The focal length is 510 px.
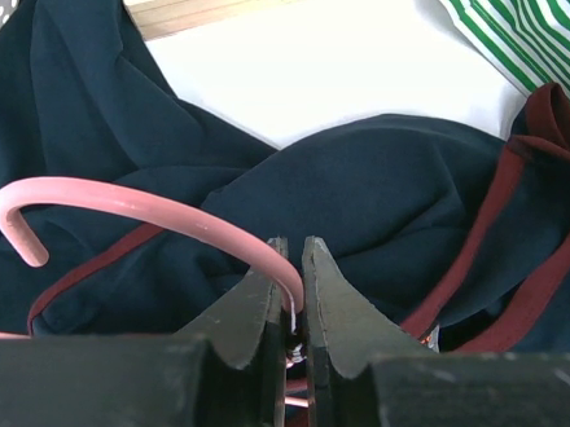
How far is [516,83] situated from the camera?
0.32 meters

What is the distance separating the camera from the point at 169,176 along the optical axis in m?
0.26

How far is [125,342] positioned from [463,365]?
23mm

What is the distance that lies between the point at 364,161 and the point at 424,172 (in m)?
0.03

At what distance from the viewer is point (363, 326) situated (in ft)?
0.28

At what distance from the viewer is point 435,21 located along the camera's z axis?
0.32 meters

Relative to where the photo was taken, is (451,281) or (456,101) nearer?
(451,281)

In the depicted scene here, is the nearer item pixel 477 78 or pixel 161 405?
pixel 161 405

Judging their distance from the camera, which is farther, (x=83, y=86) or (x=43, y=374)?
(x=83, y=86)

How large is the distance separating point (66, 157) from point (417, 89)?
217mm

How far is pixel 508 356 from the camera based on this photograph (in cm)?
3.4

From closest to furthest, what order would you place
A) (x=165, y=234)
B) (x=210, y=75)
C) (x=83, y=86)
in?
(x=165, y=234) → (x=83, y=86) → (x=210, y=75)

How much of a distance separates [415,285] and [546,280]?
6.6cm

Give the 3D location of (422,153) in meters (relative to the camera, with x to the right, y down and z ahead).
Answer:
(0.067, -0.029, 0.242)

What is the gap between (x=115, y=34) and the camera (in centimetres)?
25.3

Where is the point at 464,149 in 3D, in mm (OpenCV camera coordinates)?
(92, -33, 256)

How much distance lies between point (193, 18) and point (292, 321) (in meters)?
0.24

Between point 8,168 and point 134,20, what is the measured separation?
0.345 feet

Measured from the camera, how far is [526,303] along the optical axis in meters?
0.25

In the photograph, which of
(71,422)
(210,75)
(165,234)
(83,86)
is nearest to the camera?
(71,422)

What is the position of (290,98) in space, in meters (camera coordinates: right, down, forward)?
(0.004, -0.071, 0.312)

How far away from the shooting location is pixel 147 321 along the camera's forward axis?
225 mm

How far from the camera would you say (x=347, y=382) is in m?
0.04
